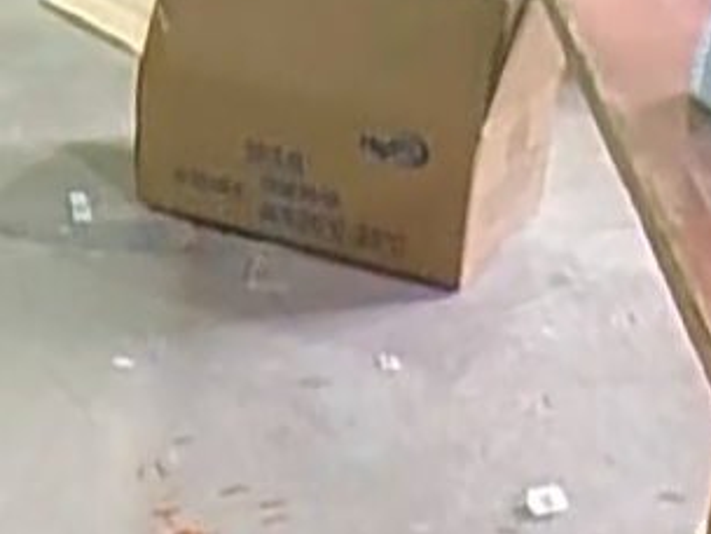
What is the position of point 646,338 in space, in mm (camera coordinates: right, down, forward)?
(273, 67, 1615)

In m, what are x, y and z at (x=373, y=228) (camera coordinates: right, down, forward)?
(0.017, -0.039, 1.677)

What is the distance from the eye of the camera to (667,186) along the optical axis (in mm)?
634

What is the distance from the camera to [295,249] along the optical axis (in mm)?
1727

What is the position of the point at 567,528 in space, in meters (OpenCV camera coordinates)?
(0.164, 0.205, 1.338)

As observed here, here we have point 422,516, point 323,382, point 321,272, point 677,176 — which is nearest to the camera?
point 677,176

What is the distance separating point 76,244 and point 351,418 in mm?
413

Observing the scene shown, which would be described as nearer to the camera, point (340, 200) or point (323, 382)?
point (323, 382)

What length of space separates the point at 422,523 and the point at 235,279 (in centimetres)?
42.4

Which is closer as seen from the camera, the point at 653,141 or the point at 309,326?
the point at 653,141

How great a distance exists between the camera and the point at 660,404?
4.935 ft

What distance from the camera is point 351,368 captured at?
5.042ft

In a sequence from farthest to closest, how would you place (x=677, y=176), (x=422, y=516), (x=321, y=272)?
(x=321, y=272) → (x=422, y=516) → (x=677, y=176)

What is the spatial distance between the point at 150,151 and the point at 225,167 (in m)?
0.08

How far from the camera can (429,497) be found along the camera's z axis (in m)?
1.35

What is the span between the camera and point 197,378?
1519 millimetres

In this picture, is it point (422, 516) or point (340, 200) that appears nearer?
point (422, 516)

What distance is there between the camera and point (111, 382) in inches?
59.32

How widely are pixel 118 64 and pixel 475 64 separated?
611mm

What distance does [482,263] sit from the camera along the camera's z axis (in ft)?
5.54

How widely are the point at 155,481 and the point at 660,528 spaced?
40.5 cm

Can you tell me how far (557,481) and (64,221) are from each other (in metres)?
0.62

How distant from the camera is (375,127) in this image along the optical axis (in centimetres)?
165.1
